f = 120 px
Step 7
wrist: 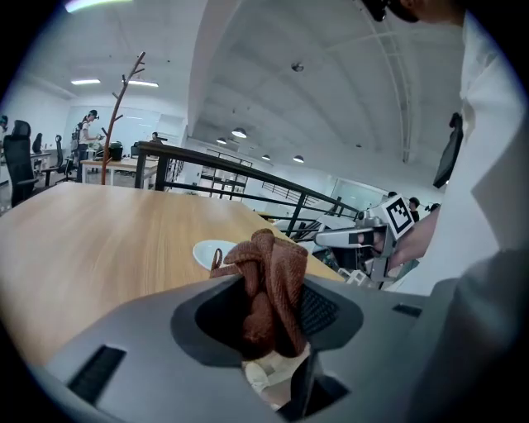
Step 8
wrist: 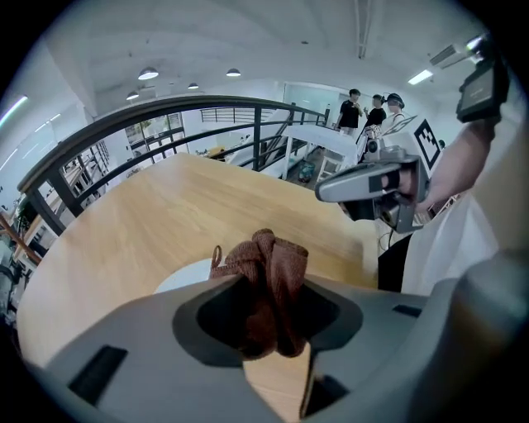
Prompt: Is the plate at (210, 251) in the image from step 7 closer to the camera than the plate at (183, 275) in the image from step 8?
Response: no

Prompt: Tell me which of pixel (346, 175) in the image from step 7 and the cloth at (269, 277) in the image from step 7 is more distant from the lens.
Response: pixel (346, 175) in the image from step 7

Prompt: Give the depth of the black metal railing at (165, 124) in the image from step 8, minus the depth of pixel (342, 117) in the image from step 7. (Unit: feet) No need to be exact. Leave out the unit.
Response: 5

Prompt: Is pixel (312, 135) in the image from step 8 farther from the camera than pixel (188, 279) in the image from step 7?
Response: yes

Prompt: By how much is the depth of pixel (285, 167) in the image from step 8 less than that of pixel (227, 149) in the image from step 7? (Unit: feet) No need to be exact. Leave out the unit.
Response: 14

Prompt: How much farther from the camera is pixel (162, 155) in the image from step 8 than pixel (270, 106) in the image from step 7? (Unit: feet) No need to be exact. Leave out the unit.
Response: 5

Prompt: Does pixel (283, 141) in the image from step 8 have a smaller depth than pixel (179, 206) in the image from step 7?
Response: no

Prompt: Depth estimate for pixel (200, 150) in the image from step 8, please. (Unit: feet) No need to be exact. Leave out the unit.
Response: 18

